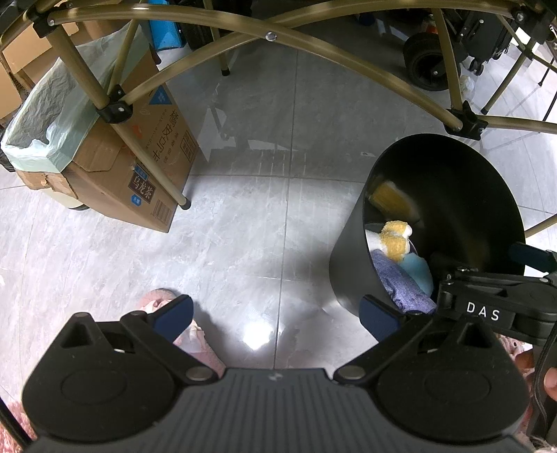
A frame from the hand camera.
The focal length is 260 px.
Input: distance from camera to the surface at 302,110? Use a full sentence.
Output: From the lens, the surface at 302,110 is about 60.3 centimetres away.
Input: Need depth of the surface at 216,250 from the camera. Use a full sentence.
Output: From the lens, the surface at 216,250 is about 51.6 centimetres away.
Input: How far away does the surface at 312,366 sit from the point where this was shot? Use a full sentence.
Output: The distance from the camera to the surface at 312,366 is 44.5 centimetres.
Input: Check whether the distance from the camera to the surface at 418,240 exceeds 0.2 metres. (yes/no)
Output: yes
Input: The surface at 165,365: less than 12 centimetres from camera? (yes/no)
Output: yes
